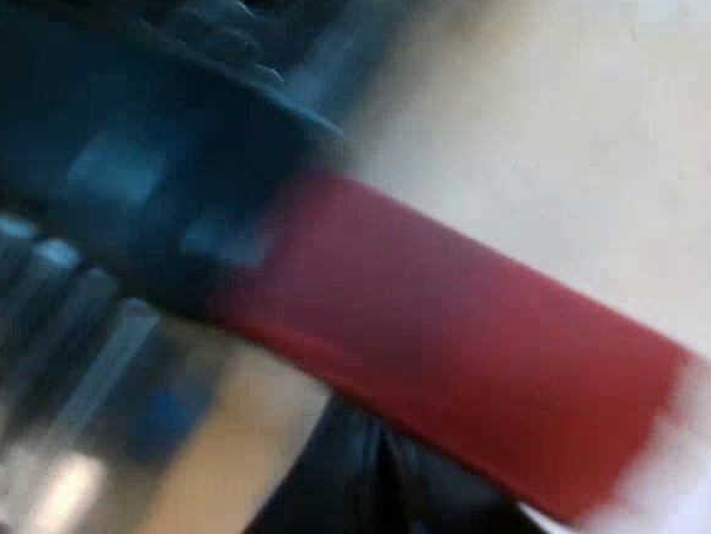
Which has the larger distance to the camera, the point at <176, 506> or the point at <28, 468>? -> point at <176, 506>
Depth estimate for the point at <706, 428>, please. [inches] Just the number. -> 10.0
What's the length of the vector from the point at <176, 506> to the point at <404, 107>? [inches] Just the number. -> 6.6
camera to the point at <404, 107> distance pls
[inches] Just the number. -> 11.3
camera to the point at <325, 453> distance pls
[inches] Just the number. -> 3.7
